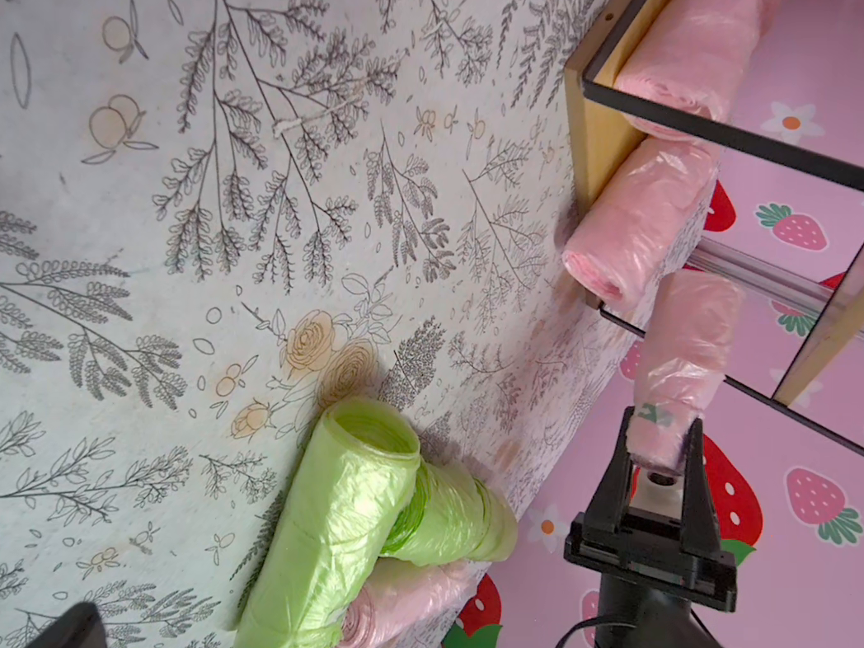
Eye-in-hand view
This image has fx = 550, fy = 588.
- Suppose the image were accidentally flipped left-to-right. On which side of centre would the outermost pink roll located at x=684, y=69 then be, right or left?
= left
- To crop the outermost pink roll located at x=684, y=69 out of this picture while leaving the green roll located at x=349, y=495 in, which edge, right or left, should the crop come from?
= right
